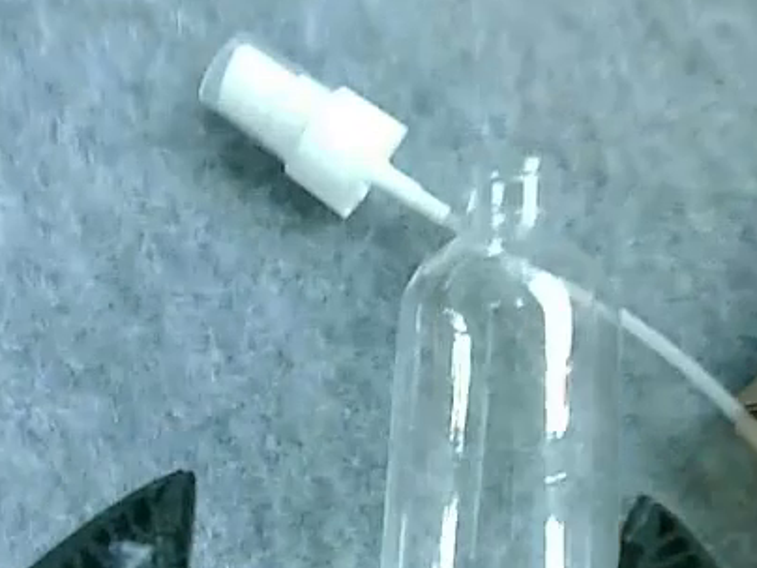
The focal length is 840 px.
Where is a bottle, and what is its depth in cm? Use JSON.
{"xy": [503, 510], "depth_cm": 17.7}
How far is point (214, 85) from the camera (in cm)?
18.7
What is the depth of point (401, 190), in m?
0.18
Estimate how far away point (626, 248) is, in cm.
18.7
